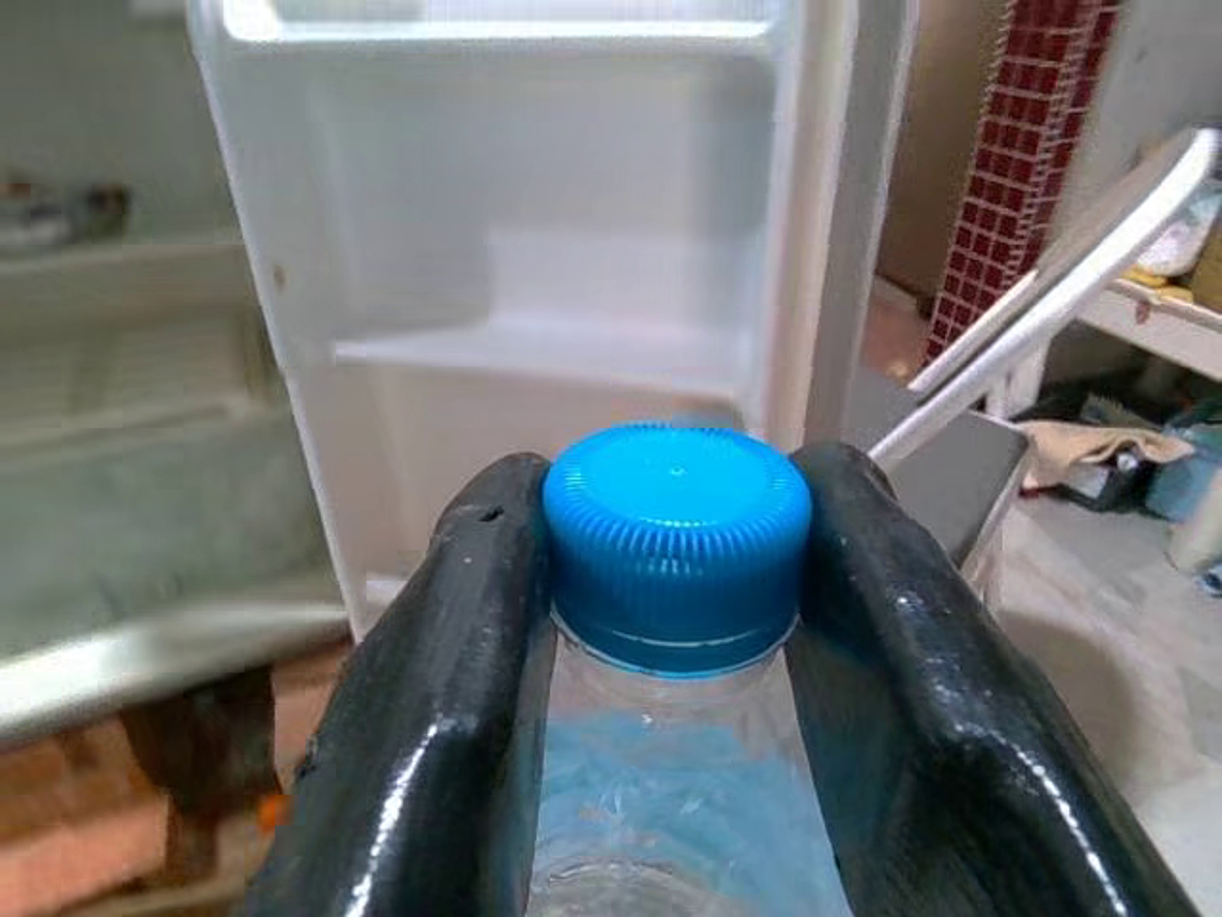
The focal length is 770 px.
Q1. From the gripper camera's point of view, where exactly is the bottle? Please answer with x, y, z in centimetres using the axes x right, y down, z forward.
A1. (0.9, 1.2, 7.6)

